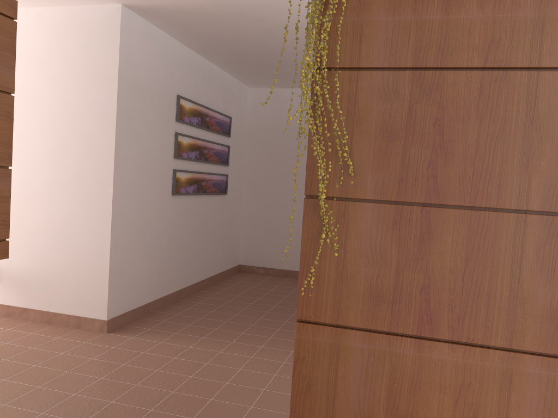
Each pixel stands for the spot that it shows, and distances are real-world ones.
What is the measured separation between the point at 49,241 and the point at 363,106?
10.5 ft

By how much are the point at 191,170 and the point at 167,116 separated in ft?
2.41

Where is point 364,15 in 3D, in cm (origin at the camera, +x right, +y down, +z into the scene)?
(26, -59, 146)

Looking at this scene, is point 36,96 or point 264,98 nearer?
point 36,96

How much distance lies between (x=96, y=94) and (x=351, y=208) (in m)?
2.86

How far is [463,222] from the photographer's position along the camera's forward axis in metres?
1.41

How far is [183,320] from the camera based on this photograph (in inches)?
164

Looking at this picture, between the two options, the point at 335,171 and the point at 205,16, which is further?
the point at 205,16

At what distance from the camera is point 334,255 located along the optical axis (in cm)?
151

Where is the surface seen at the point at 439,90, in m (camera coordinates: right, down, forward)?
(0.47, -0.35, 1.42)

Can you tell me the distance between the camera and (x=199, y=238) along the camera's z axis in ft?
17.3

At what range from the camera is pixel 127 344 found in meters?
3.51

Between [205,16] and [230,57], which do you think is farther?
[230,57]

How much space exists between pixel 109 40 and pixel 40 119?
33.4 inches

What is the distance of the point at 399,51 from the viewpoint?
1.44m

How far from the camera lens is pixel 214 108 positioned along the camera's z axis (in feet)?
17.7

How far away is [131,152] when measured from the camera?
12.7ft

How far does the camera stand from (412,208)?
145 cm

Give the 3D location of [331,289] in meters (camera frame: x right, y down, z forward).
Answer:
(0.17, 0.25, 1.52)

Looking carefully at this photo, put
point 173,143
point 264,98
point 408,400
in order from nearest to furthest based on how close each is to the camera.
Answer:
point 408,400, point 173,143, point 264,98

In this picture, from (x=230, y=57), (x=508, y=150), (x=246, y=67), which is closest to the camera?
(x=508, y=150)

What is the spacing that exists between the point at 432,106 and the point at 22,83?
3.56 m

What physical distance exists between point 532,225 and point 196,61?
4.14 m
